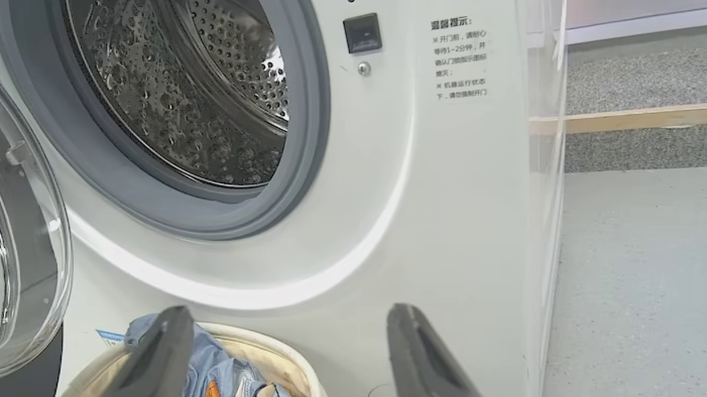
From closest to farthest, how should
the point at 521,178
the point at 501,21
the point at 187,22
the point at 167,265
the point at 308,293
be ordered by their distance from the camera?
1. the point at 501,21
2. the point at 521,178
3. the point at 308,293
4. the point at 167,265
5. the point at 187,22

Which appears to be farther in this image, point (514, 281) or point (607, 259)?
point (607, 259)

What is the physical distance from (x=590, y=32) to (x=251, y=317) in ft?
3.308

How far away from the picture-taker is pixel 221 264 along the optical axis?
521 millimetres

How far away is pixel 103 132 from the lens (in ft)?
1.719

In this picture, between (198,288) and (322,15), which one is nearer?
(322,15)

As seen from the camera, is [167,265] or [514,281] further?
[167,265]

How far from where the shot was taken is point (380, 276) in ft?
1.379

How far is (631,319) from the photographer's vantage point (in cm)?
68.2

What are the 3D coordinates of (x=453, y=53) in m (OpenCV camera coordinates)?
(0.055, -0.081, 0.301)

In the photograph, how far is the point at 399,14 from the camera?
1.014 feet

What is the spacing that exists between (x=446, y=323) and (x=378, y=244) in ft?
0.305

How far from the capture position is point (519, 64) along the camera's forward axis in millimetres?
295

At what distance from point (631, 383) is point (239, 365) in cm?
45.9

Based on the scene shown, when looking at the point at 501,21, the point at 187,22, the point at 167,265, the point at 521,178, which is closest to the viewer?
the point at 501,21

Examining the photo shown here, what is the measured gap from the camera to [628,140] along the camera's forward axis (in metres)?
0.945

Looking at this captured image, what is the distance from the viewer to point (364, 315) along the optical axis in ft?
1.492

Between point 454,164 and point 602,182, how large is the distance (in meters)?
0.727

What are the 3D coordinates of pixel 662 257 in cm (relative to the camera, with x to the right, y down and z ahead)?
(44.4, 8.8, 77.0)

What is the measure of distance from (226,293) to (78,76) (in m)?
0.281

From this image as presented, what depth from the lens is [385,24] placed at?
32.1 cm

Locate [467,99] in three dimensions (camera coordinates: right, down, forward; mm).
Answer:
(66, -58, 314)

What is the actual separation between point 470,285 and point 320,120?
17.0 cm
